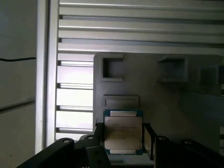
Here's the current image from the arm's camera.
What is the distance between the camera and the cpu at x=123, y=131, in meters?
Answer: About 0.154 m.
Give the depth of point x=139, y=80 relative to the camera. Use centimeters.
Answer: Depth: 23.3 cm.
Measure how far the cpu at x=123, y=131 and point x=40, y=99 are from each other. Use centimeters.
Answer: 16.7 cm
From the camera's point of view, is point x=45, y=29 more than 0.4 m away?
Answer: No.
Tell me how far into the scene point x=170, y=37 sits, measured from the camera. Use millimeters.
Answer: Around 236 mm.
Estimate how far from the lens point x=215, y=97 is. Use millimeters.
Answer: Somewhere near 143 mm.
